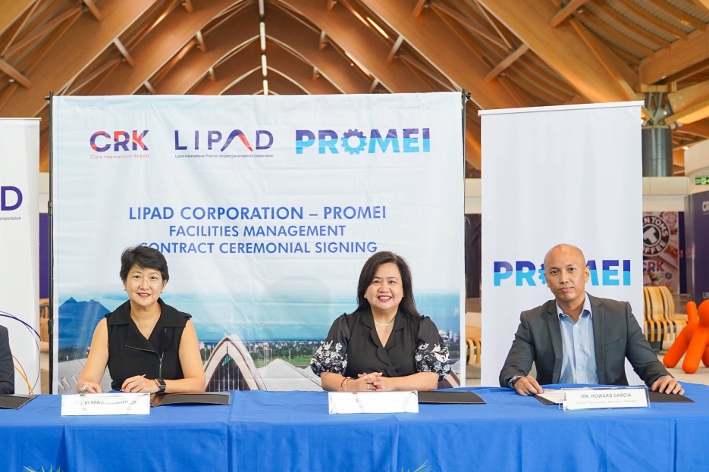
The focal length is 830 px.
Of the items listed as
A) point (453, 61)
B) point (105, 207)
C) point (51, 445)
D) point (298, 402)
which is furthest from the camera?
point (453, 61)

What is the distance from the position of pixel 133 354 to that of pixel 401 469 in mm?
1204

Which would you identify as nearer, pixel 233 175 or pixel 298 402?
pixel 298 402

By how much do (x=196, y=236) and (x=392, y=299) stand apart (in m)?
1.48

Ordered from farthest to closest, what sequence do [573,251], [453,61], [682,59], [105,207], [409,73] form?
[409,73]
[453,61]
[682,59]
[105,207]
[573,251]

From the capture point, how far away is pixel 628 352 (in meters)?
2.99

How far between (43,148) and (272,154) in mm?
17598

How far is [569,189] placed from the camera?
4.23 metres

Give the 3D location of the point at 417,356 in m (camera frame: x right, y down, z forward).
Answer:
(0.22, 0.42, 2.93)

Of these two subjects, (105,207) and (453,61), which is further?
(453,61)

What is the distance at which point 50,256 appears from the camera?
3954 mm

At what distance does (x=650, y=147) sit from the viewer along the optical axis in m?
14.8

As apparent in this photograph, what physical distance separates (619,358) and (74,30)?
14.4 meters

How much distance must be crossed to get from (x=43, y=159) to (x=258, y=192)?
18.9m

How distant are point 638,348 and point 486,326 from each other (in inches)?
52.7

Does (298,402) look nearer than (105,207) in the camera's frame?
Yes

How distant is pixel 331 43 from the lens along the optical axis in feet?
75.0

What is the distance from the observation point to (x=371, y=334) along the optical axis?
9.64 feet

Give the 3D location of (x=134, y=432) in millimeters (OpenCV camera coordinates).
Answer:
(-579, 518, 2127)

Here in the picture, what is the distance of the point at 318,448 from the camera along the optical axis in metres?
2.17

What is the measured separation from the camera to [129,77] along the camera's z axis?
1884 cm

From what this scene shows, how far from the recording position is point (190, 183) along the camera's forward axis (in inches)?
158

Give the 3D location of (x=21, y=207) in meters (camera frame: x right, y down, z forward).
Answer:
(-1.64, -0.14, 3.96)
